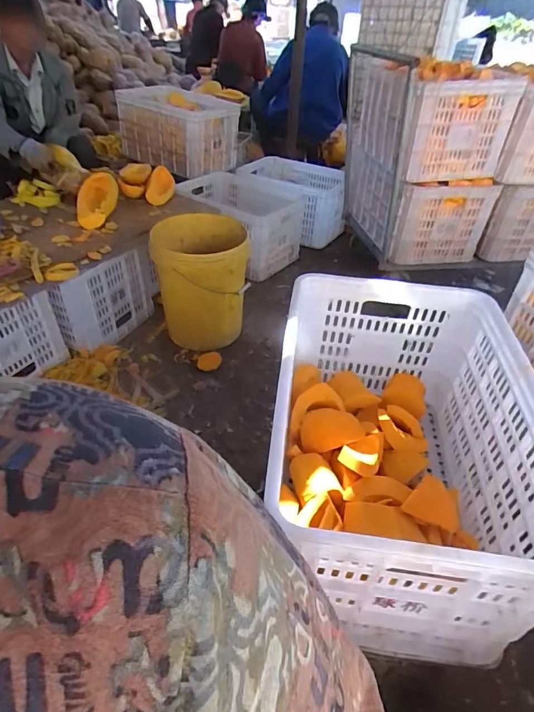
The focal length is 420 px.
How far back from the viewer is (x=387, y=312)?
83.0cm

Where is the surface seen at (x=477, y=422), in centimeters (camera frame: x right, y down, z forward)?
(37.0, 11.7, 74.8)

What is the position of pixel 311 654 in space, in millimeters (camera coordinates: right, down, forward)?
(19, 125, 176)

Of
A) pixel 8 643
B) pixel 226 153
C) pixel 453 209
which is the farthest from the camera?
pixel 226 153

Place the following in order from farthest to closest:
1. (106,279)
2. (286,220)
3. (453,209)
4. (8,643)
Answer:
(286,220), (453,209), (106,279), (8,643)

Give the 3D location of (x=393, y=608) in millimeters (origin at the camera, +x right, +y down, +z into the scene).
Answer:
(156, 314, 523)

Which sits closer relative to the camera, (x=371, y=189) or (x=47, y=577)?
(x=47, y=577)

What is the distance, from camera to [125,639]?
0.122 m

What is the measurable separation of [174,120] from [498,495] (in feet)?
5.927

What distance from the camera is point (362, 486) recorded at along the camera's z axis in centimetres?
71.3

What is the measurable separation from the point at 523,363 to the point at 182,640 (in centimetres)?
64.9

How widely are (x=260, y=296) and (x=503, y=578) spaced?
138.9cm

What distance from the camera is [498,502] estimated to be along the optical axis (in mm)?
645

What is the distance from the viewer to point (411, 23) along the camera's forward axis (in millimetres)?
1654

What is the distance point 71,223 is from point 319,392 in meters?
1.092

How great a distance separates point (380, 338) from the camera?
87.3 centimetres

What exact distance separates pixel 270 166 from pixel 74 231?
48.95 inches

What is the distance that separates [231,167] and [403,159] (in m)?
0.946

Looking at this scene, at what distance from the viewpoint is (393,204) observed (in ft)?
5.014

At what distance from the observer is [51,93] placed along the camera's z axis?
171.0cm

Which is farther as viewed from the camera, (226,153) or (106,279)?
(226,153)

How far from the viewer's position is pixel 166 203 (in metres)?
1.629

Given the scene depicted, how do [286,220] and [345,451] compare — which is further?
[286,220]
